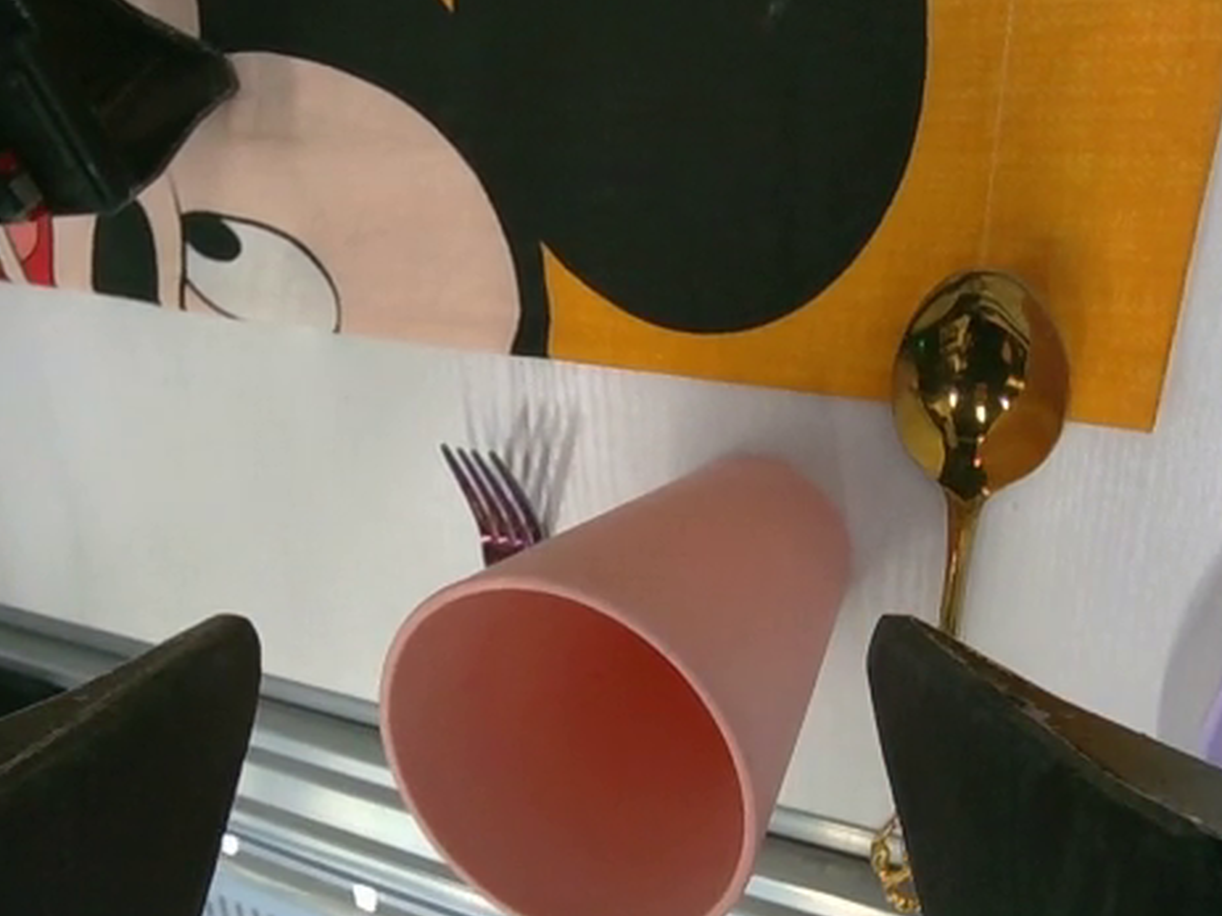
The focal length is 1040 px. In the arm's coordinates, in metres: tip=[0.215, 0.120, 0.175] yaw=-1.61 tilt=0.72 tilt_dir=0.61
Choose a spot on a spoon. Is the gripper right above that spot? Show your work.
Spoon: at (983, 355)
Going straight down, the gripper lands at: (842, 402)
Offset right in the picture ≈ 0.039 m
Offset up in the picture ≈ 0.023 m
Picture right, in the arm's axes = (cos(yaw), sin(yaw)) = (cos(-1.61), sin(-1.61)) = (-0.039, -0.999)
Picture up, in the arm's axes = (-sin(yaw), cos(yaw)) = (0.999, -0.039)
Move = offset right × picture right + offset up × picture up = 0.039 × (-0.039, -0.999) + 0.023 × (0.999, -0.039) = (0.021, -0.040) m
Target = tip + move = (0.215, 0.120) + (0.021, -0.040) = (0.236, 0.080) m
Length of the move = √(0.021² + (-0.040)²) = 0.045 m
Lined up (within 0.02 m)? 0.045 ≥ 0.02, so no
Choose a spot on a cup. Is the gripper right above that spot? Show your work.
Cup: at (595, 703)
Going straight down, the gripper lands at: (842, 402)
Offset right in the picture ≈ -0.039 m
Offset up in the picture ≈ -0.069 m
Picture right, in the arm's axes = (cos(yaw), sin(yaw)) = (cos(-1.61), sin(-1.61)) = (-0.039, -0.999)
Picture up, in the arm's axes = (-sin(yaw), cos(yaw)) = (0.999, -0.039)
Move = offset right × picture right + offset up × picture up = -0.039 × (-0.039, -0.999) + (-0.069) × (0.999, -0.039) = (-0.067, 0.042) m
Target = tip + move = (0.215, 0.120) + (-0.067, 0.042) = (0.148, 0.162) m
Length of the move = √((-0.067)² + 0.042²) = 0.079 m
Lined up (within 0.02 m)? 0.079 ≥ 0.02, so no
